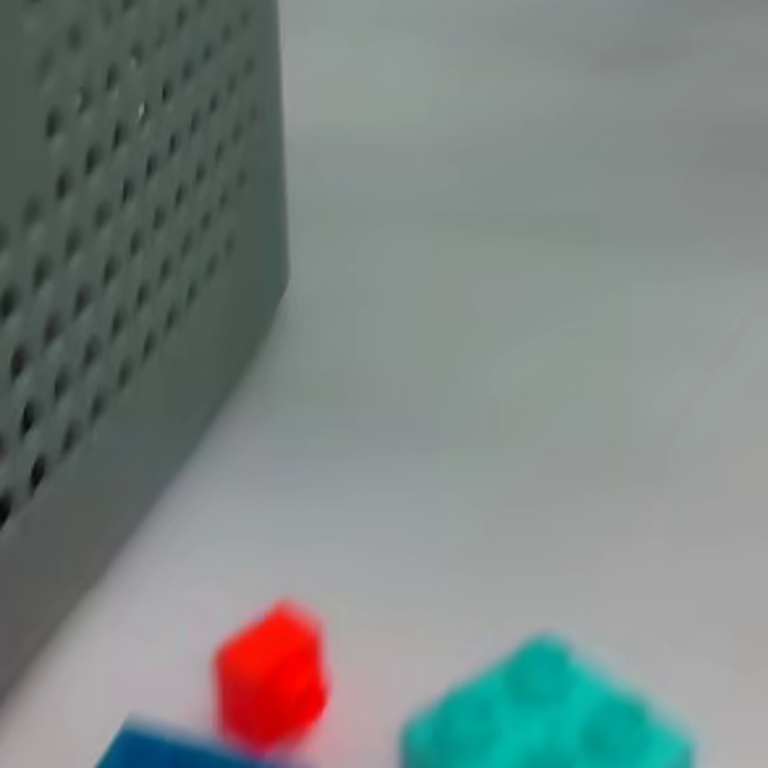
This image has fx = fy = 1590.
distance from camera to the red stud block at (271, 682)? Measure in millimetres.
The red stud block at (271, 682) appears at a camera distance of 251 mm.
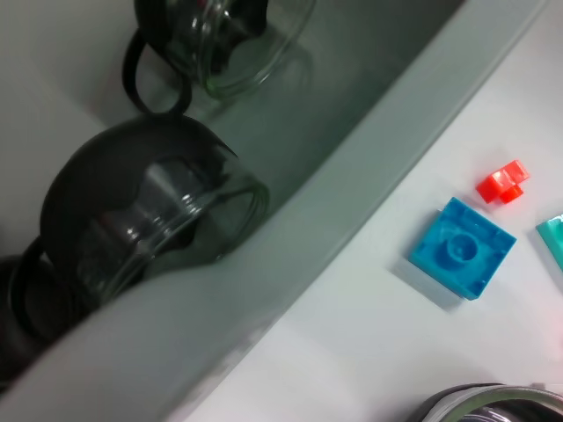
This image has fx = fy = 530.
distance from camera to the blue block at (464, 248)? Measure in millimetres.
The blue block at (464, 248) appears at a camera distance of 232 mm.
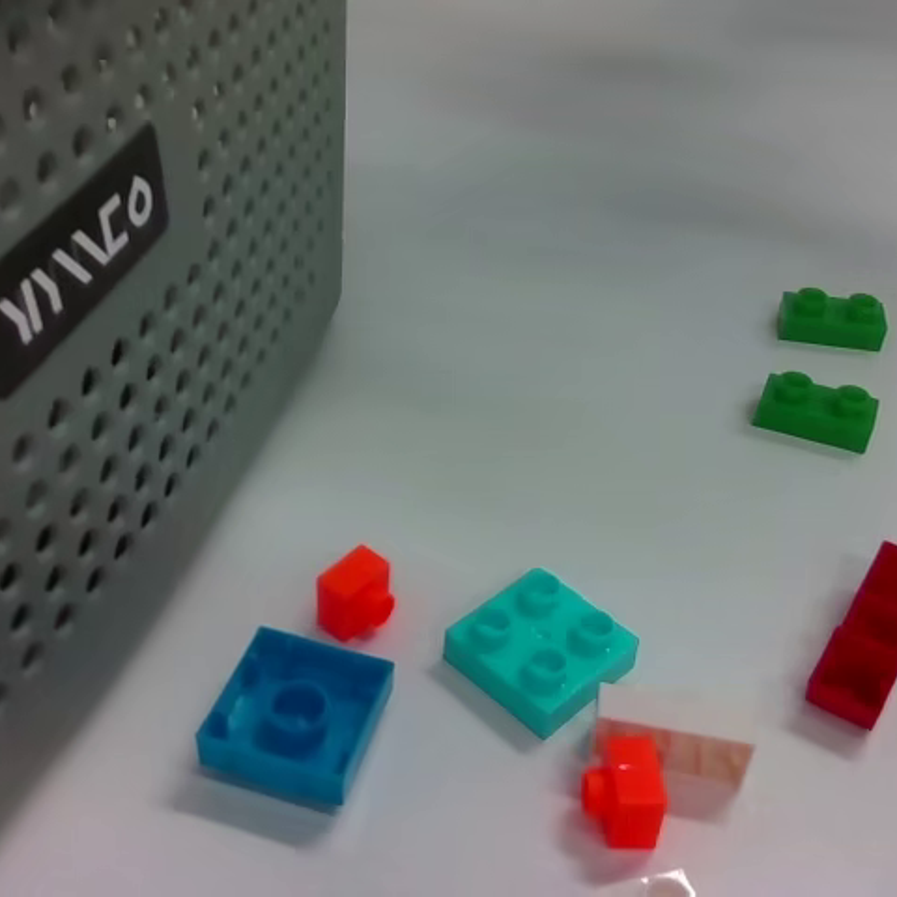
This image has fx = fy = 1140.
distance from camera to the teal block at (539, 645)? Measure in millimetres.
The teal block at (539, 645) appears at a camera distance of 254 mm.
